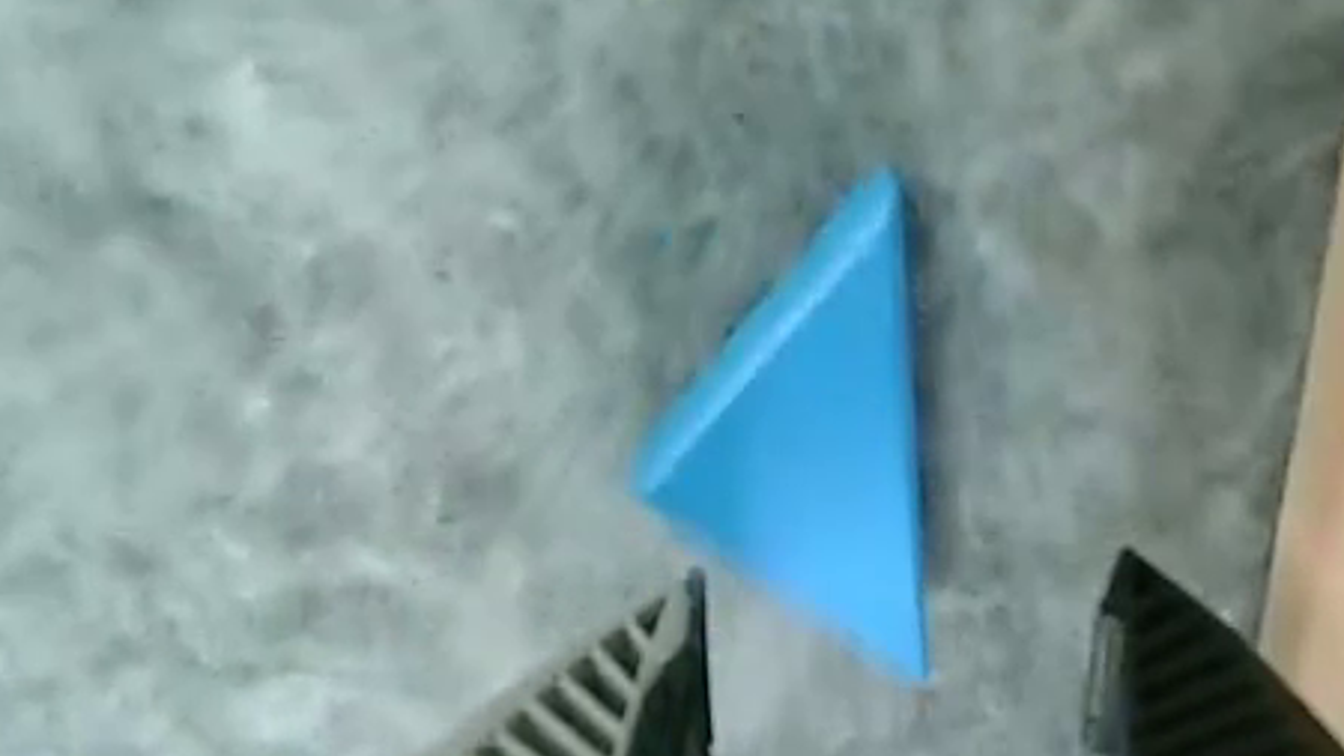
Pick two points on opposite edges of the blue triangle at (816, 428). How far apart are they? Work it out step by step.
True size: about 2.5 cm
Edges: (650, 435), (919, 425)
Size in pixels = sqrt((919 - 650)^2 + (435 - 425)^2) = 269 px
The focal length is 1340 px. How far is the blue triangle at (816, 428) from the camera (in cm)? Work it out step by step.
Distance from the camera = focal length * true size / size in pixels = 1340 * 2.5 / 269 = 12.5 cm
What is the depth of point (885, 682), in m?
0.141
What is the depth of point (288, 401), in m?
0.122
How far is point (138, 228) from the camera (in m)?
0.114
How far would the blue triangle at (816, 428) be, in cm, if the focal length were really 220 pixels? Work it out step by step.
Distance from the camera = focal length * true size / size in pixels = 220 * 2.5 / 269 = 2.0 cm
